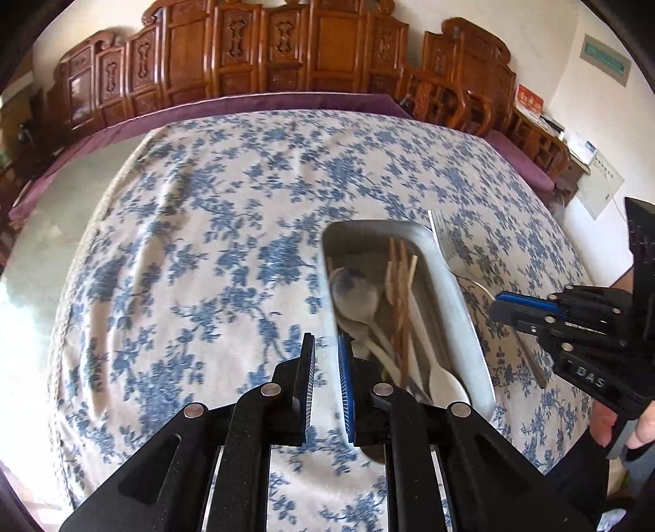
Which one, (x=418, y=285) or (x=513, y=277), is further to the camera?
(x=513, y=277)

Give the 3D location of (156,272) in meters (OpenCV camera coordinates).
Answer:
(-0.197, -0.007, 0.243)

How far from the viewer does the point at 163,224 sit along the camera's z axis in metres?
0.276

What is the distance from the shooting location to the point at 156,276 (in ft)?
0.788

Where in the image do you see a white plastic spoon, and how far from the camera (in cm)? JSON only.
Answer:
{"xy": [444, 381], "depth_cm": 20.0}

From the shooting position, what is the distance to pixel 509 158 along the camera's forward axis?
79.8 centimetres

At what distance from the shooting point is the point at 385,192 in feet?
1.164

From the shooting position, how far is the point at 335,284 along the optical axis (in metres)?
0.220

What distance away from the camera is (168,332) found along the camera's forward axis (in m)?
0.210

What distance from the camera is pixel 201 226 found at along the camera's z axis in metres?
0.286

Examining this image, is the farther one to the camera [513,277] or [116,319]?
[513,277]

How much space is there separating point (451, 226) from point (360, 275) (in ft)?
0.665

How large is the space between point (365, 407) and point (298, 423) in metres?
0.022

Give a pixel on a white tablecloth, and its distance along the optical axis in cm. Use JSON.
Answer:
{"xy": [205, 246], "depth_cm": 27.0}

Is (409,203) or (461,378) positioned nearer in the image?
(461,378)

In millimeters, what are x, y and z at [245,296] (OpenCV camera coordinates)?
(-81, 17, 243)

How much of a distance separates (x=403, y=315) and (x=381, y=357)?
50 millimetres

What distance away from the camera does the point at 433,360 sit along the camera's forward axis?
0.698 ft

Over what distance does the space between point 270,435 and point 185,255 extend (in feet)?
0.836
